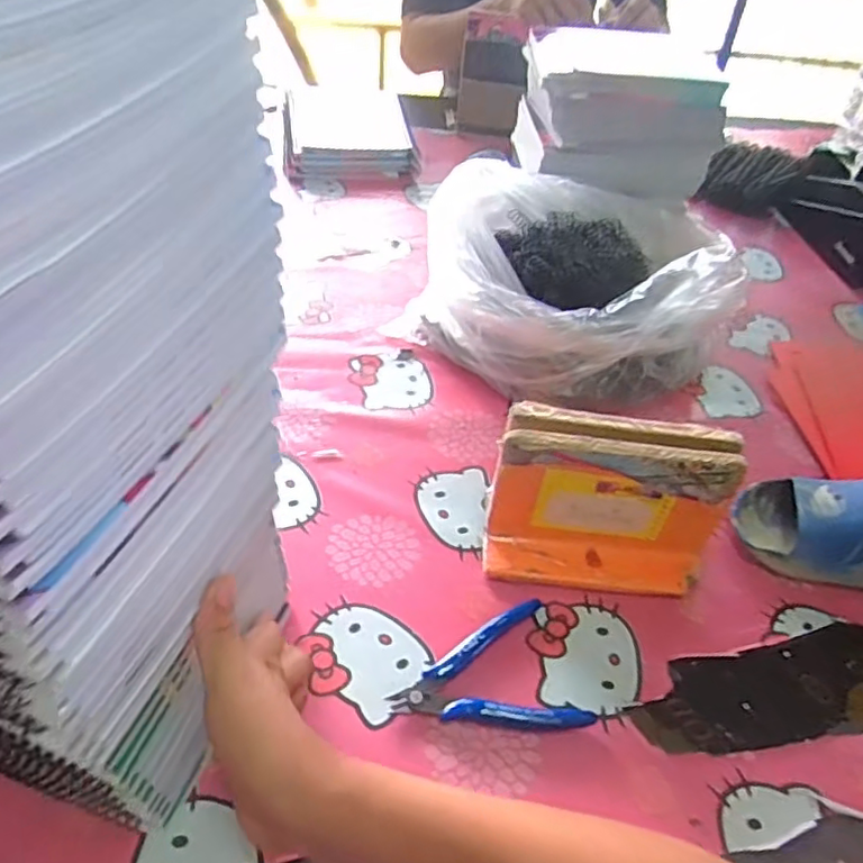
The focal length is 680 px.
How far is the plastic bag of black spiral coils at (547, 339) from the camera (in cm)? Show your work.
Edges: (426, 226), (746, 301)
Real size across the line of sight ≈ 31.2 cm
Size in the image = √((746 - 426)² + (301 - 226)²) = 329 px
Distance from the camera = focal length · real size / size in the image = 680 · 31.2 / 329 = 64.5 cm
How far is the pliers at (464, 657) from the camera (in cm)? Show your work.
Edges: (396, 711), (594, 713)
Real size across the line of sight ≈ 12.5 cm
Size in the image = √((594 - 396)² + (713 - 711)²) = 198 px
Distance from the camera = focal length · real size / size in the image = 680 · 12.5 / 198 = 42.9 cm
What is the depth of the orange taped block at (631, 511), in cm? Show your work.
Edges: (491, 485), (723, 518)
Real size across the line of sight ≈ 16.4 cm
Size in the image = √((723 - 491)² + (518 - 485)²) = 234 px
Distance from the camera = focal length · real size / size in the image = 680 · 16.4 / 234 = 47.7 cm
